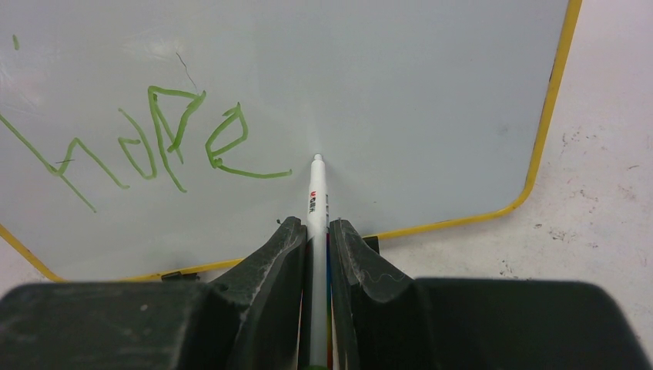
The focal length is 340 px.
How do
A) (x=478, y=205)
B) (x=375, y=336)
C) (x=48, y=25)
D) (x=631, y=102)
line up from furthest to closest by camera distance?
1. (x=631, y=102)
2. (x=478, y=205)
3. (x=48, y=25)
4. (x=375, y=336)

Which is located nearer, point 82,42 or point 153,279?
point 82,42

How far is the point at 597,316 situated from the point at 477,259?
0.783 ft

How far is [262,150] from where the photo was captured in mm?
191

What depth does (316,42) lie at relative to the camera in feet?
0.518

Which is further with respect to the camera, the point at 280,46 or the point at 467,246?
the point at 467,246

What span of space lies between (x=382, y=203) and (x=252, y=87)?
0.363 feet

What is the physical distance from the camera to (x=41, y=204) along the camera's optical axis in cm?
20.3

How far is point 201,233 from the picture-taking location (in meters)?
0.226

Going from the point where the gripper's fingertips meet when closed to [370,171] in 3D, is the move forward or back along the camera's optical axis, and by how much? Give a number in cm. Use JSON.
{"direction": "forward", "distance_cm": 5.6}

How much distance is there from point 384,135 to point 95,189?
17.5 cm

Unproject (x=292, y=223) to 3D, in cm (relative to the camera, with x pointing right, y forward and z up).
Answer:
(-1.2, 13.1, -1.5)

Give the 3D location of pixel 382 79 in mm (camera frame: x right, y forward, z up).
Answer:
(30, 171, 54)

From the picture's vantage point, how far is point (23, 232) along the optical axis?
0.214 m

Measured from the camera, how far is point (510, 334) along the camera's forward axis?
29 mm

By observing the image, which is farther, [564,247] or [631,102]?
[631,102]

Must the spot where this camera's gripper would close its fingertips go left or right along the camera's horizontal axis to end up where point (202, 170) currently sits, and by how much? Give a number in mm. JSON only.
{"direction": "left", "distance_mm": 68}

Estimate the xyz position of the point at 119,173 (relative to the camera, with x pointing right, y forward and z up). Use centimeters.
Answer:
(-11.9, 19.3, 0.6)

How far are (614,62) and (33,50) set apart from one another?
0.445 meters

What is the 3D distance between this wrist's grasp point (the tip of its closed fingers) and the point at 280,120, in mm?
65

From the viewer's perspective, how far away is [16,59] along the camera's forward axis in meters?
0.153

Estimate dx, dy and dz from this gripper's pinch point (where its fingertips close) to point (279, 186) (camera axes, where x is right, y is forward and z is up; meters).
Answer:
(-0.025, 0.058, 0.017)

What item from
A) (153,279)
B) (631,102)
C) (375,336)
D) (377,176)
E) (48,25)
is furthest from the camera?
(631,102)

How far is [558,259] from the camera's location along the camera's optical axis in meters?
0.242

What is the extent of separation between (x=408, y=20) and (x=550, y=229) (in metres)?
0.198

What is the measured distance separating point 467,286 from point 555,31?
0.185 meters

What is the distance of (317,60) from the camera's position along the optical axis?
163mm
